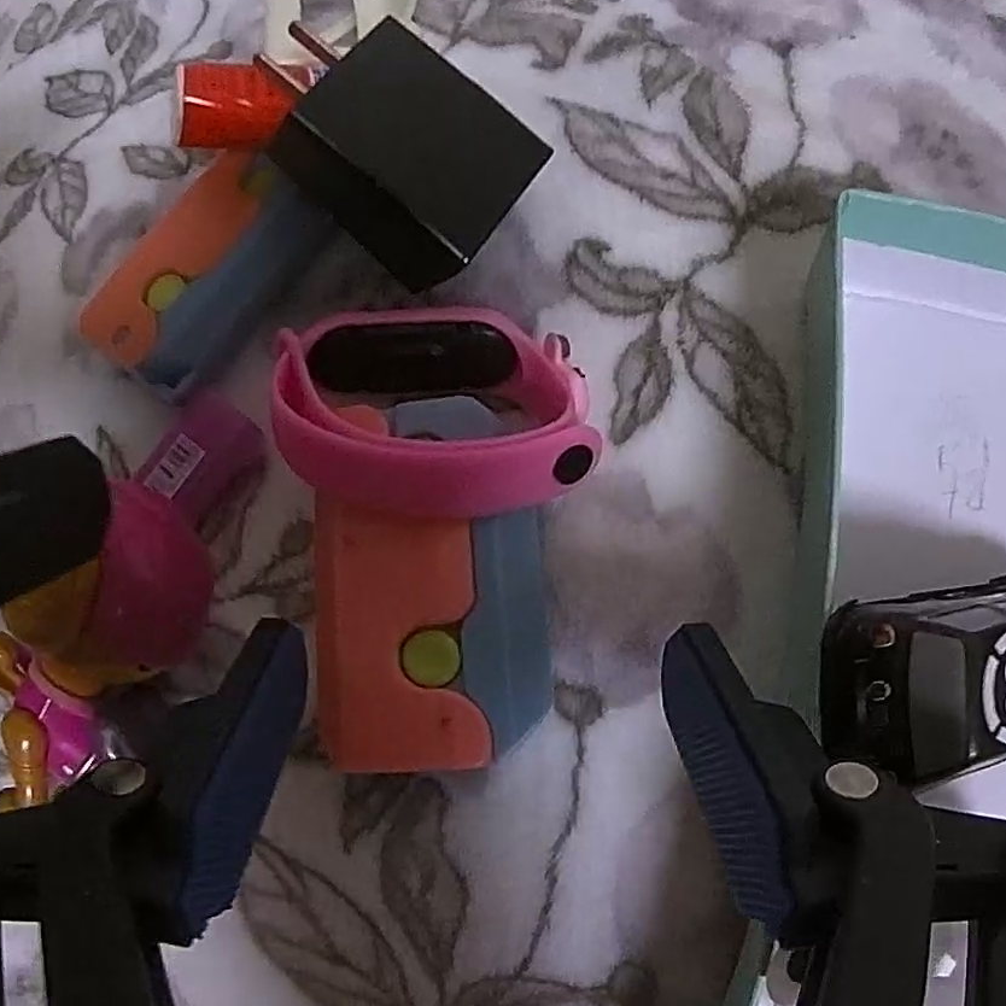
Query: Depth-wise, which is further back, the orange canister at [223, 106] or the black car key fob at [959, 673]?
Result: That's the orange canister.
Query: Is the pink wristband at [428, 408] more than 4 cm in width? Reply YES or NO.
Result: YES
Query: How far into the scene is the black charger cube at [404, 155], counting from the camera in centimetres? Round it.
Result: That's 14 cm.
